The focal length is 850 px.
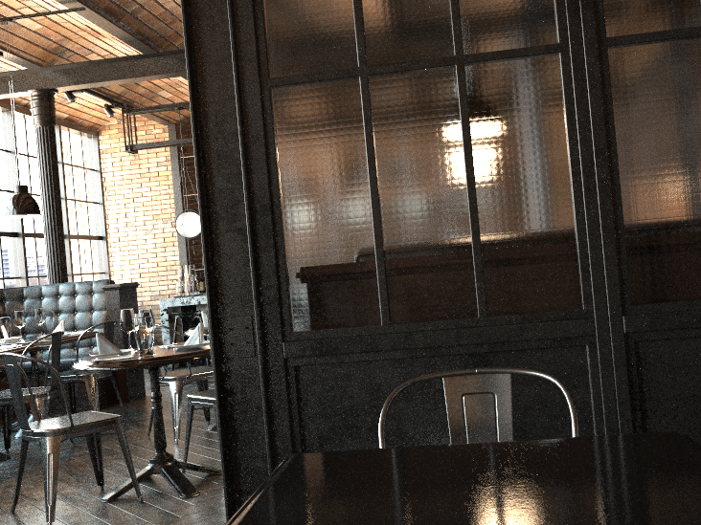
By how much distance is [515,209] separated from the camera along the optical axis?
2688mm

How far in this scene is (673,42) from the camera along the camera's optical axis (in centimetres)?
262

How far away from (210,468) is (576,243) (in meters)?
2.99

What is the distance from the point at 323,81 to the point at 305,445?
119cm

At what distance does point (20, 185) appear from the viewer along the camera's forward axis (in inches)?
277

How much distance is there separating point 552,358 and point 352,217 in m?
0.78

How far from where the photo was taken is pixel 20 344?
21.8ft

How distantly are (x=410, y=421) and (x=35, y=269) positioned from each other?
9.28 metres

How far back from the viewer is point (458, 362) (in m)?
2.72

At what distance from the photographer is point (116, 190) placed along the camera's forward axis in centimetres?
1299

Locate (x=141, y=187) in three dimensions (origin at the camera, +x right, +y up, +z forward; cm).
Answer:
(-319, 114, 1295)

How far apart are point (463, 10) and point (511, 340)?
106 cm

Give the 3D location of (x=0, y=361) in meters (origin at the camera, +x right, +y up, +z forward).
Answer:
(-3.38, -0.96, 8.22)

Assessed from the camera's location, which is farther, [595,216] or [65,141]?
[65,141]

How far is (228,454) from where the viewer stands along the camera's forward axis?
2.82 metres

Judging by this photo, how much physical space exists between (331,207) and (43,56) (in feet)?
22.9

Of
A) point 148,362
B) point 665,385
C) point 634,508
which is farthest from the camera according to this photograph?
point 148,362

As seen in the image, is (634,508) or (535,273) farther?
(535,273)

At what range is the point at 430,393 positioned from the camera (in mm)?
2729

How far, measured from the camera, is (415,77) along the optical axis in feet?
8.95

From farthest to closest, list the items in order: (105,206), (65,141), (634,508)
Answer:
(105,206), (65,141), (634,508)

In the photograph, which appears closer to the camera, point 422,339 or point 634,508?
point 634,508

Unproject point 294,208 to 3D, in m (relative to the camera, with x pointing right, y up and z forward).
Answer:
(-0.18, 0.18, 2.79)
